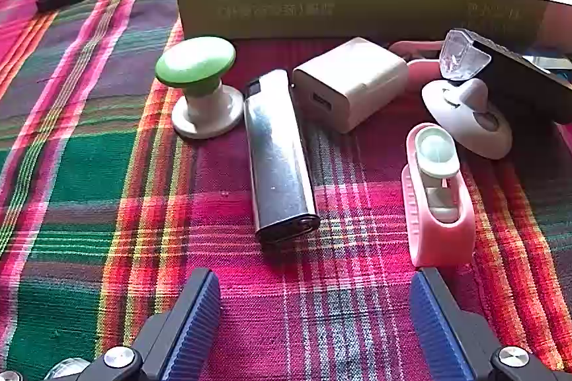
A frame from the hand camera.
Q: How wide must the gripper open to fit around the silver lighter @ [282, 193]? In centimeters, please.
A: 2.0 cm
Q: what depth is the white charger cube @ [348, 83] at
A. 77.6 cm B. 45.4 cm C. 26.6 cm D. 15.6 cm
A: D.
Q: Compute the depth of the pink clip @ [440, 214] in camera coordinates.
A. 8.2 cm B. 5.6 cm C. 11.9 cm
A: C.
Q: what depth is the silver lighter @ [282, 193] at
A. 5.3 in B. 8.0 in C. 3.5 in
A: A.
